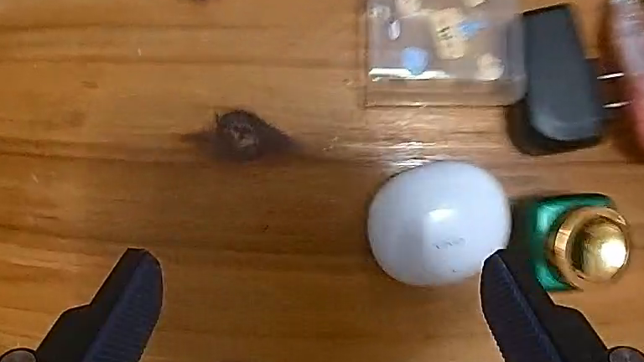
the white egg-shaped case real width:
0.054 meters
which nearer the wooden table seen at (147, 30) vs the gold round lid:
the gold round lid
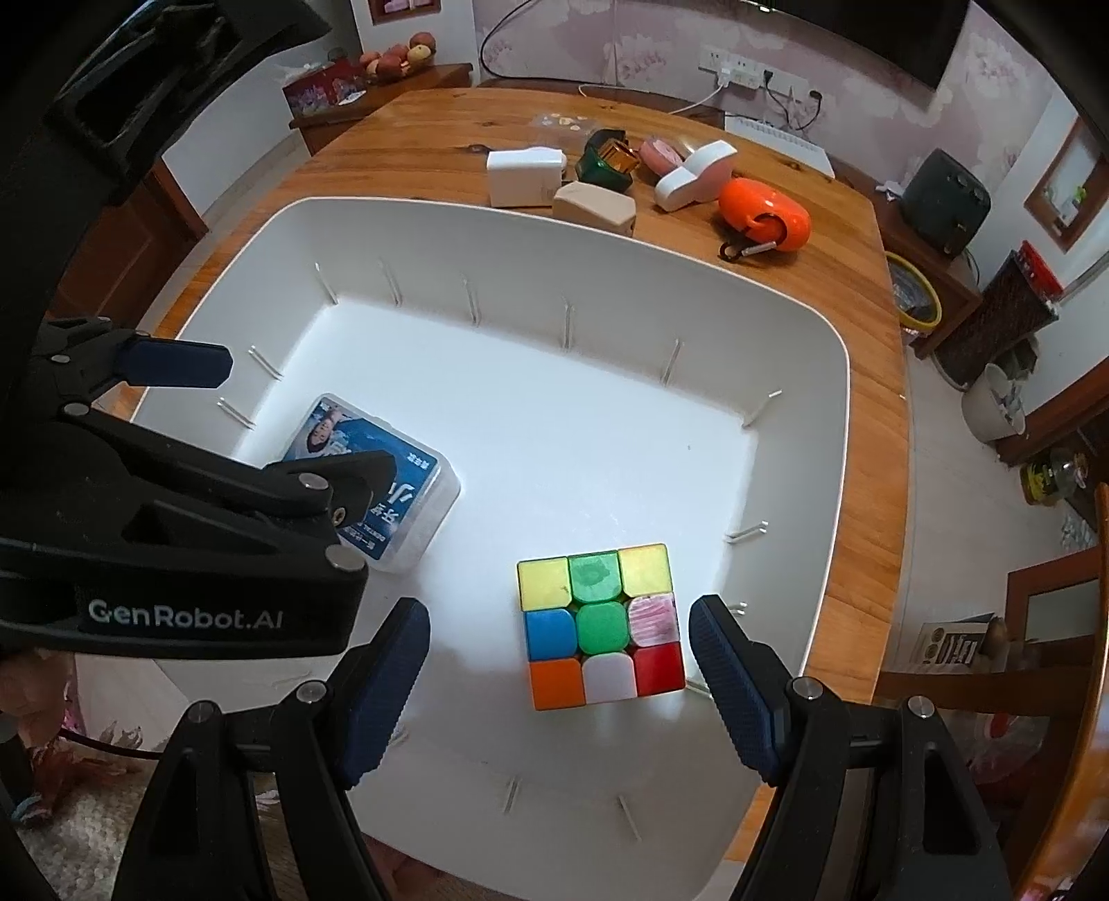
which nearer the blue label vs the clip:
the blue label
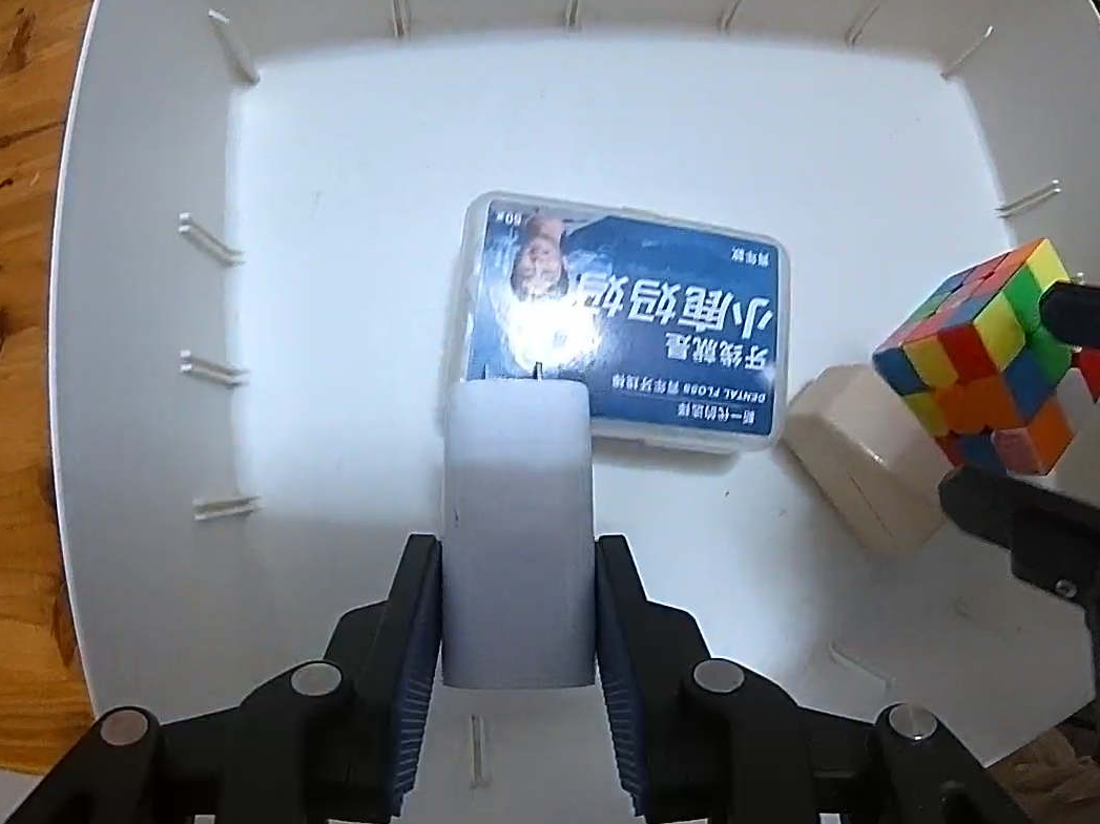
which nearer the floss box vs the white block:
the white block
